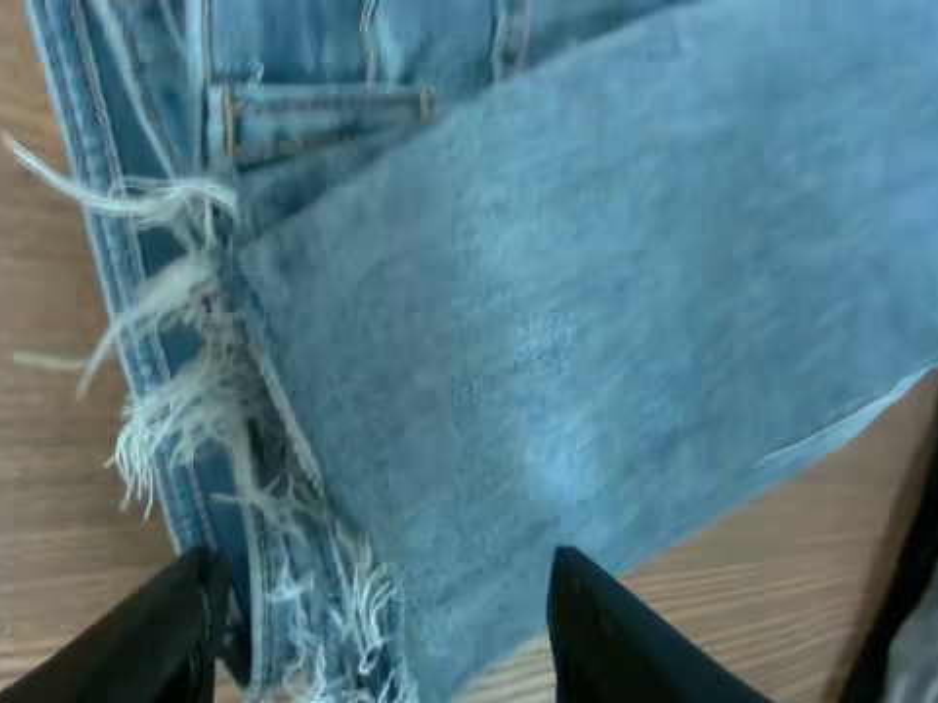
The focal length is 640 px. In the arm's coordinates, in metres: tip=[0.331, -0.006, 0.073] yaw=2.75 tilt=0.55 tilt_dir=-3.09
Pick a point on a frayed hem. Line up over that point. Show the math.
Frayed hem: pixel (223, 420)
Where the gripper would land: (252, 435)
Offset right in the image ≈ -0.006 m
Offset up in the image ≈ 0.004 m
Image right, in the arm's axes = (cos(yaw), sin(yaw)) = (cos(2.75), sin(2.75)) = (-0.924, 0.382)
Image up, in the arm's axes = (-sin(yaw), cos(yaw)) = (-0.382, -0.924)
Move = offset right * image right + offset up * image up = -0.006 * (-0.924, 0.382) + 0.004 * (-0.382, -0.924) = (0.004, -0.006) m
New position = tip + move = (0.331, -0.006) + (0.004, -0.006) = (0.335, -0.012) m
Distance to move = sqrt(0.004^2 + (-0.006)^2) = 0.007 m
Lined up before moving (within 0.02 m)? 0.007 < 0.02, so yes
